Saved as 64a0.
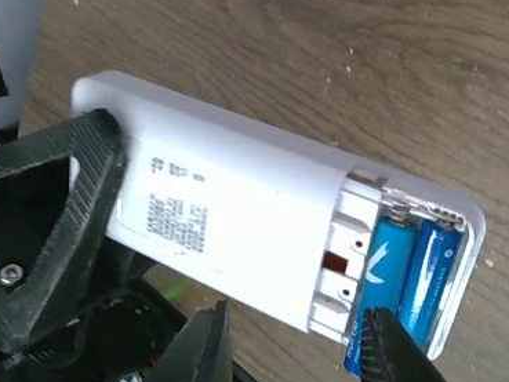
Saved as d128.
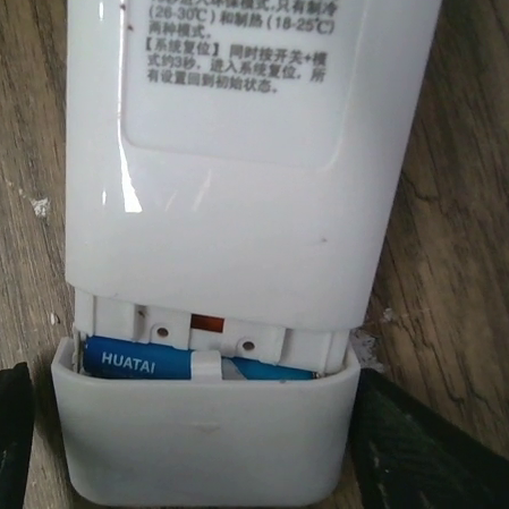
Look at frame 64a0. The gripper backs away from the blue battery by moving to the left.
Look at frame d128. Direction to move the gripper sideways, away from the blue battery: right.
